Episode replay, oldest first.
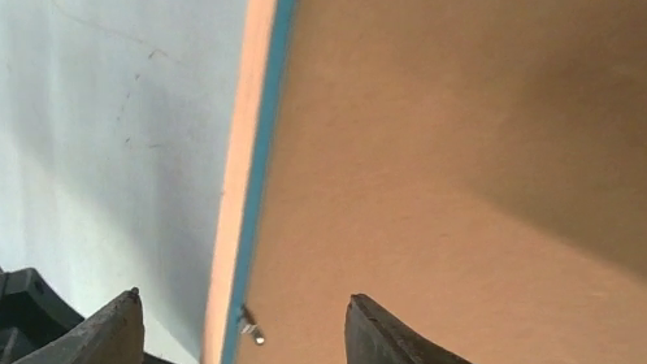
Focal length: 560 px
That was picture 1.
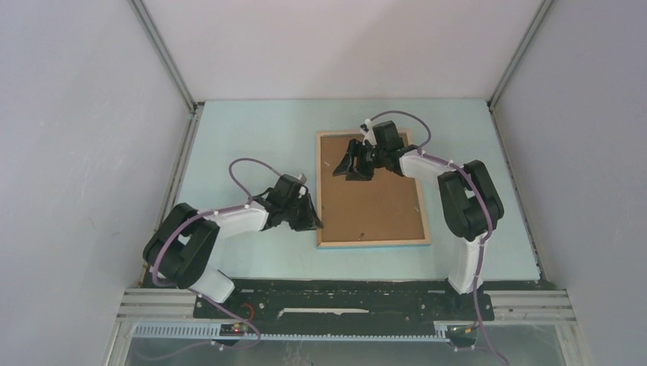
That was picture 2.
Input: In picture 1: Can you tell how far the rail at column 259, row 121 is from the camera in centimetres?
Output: 22.2 centimeters
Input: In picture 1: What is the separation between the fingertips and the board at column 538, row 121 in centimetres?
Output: 9.1 centimeters
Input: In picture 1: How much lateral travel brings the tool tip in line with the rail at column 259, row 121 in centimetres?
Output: Right 0.6 centimeters
